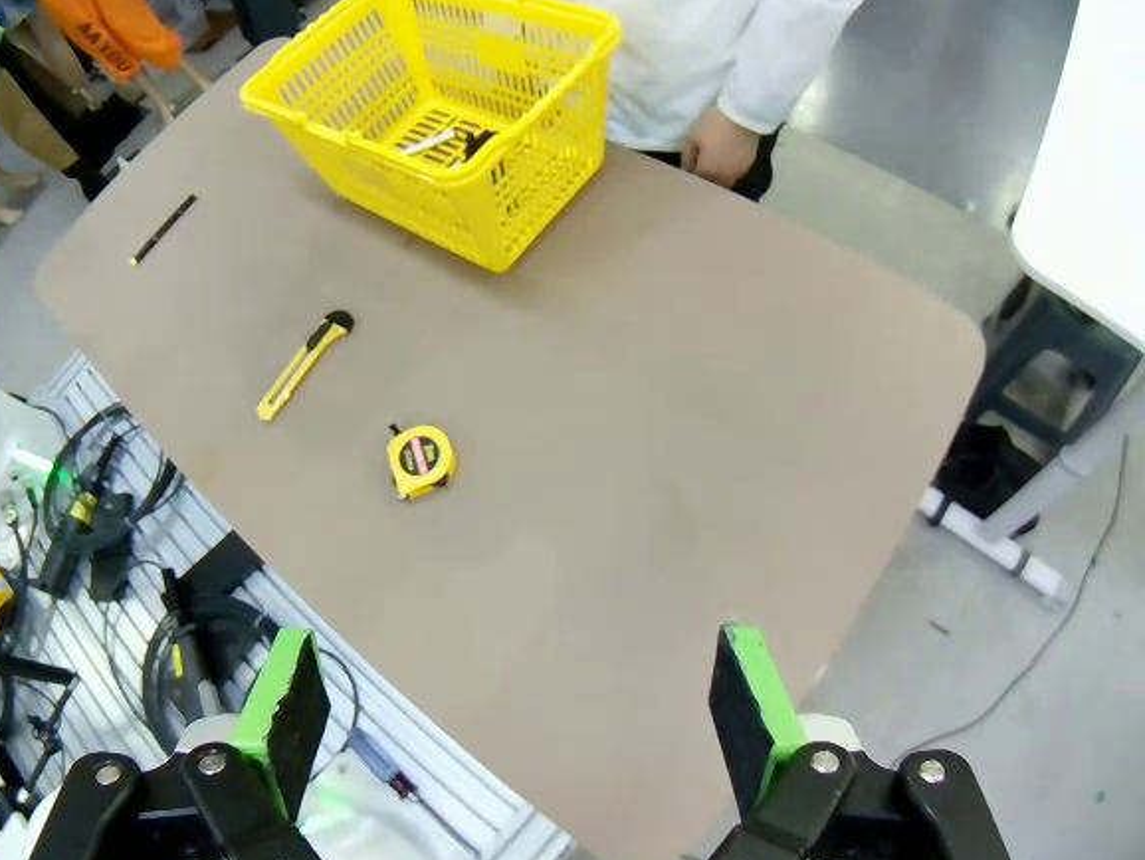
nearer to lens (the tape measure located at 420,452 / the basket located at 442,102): tape measure
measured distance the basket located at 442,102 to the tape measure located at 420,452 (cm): 49.4
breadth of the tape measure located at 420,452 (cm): 6.3
